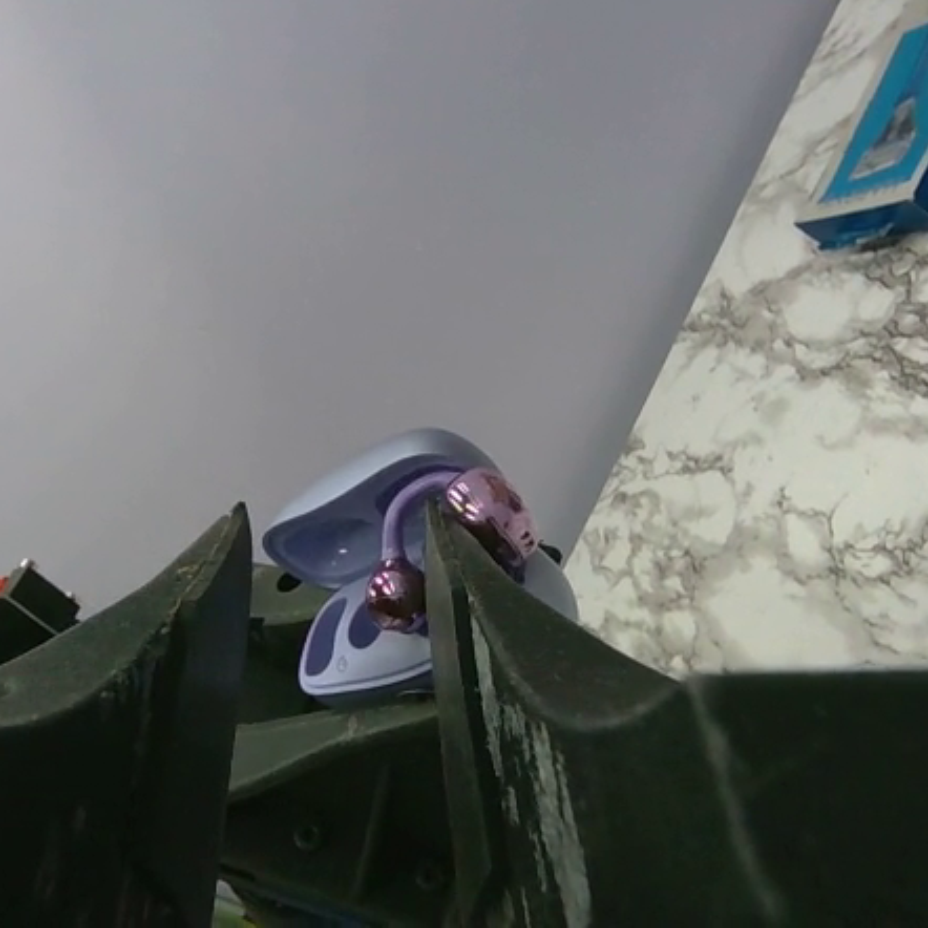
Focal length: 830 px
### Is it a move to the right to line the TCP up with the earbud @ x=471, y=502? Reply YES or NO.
YES

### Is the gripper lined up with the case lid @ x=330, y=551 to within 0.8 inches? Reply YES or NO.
NO

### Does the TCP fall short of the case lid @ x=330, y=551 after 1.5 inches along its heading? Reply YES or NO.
NO

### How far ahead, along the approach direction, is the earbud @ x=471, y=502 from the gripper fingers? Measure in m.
0.01 meters

